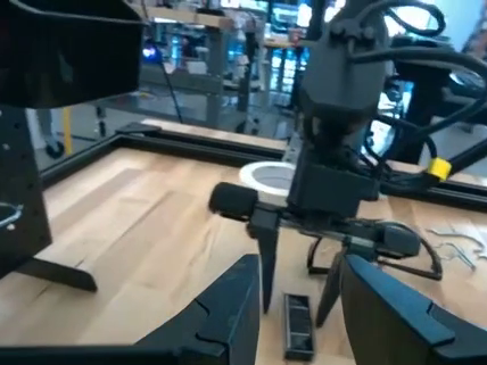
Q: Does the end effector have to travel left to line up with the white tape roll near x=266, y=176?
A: yes
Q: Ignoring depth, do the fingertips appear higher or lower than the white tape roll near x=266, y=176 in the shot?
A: In the shot, the fingertips appear lower than the white tape roll near x=266, y=176.
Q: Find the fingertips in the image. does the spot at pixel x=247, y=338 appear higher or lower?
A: The spot at pixel x=247, y=338 is lower in the image.
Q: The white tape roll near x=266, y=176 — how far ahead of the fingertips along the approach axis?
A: Estimated 0.413 m.
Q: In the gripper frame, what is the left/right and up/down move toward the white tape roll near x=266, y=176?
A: It's 0.025 m left and 0.081 m down.
